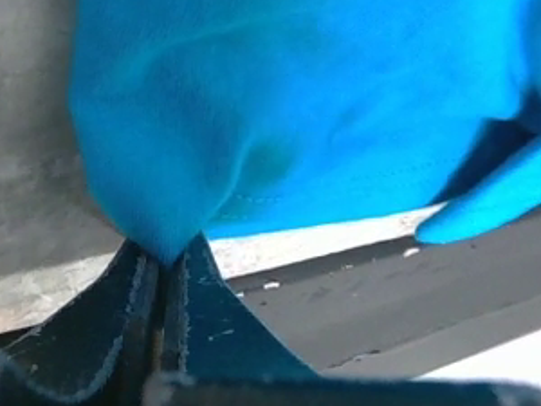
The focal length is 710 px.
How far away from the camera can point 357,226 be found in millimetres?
196

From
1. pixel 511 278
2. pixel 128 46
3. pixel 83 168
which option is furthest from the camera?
pixel 511 278

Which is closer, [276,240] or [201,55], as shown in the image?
[201,55]

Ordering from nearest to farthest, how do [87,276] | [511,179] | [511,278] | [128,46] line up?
[128,46] → [87,276] → [511,179] → [511,278]

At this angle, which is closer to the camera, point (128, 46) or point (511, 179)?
point (128, 46)

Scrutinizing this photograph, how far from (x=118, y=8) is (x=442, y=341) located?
0.828 feet

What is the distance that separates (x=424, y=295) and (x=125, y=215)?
6.25 inches

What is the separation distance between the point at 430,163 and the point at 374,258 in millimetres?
54

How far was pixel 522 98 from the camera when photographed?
153mm

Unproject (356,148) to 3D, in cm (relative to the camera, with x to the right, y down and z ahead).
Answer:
(1.8, -1.2, 15.1)

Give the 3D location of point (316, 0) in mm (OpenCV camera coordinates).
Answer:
(7, -31, 109)

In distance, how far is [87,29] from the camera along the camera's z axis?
0.319 ft

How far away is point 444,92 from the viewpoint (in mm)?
143

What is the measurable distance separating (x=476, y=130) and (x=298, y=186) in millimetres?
44

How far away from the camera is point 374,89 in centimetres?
13.3

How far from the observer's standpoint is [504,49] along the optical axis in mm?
138

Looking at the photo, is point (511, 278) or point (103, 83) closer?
point (103, 83)

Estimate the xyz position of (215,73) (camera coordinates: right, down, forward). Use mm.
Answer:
(-9, -21, 114)

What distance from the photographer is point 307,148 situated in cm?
14.0

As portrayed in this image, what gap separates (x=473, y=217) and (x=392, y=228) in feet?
0.087

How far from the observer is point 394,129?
15.0cm

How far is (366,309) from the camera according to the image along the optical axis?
0.242m

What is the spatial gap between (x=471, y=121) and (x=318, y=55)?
0.055 meters
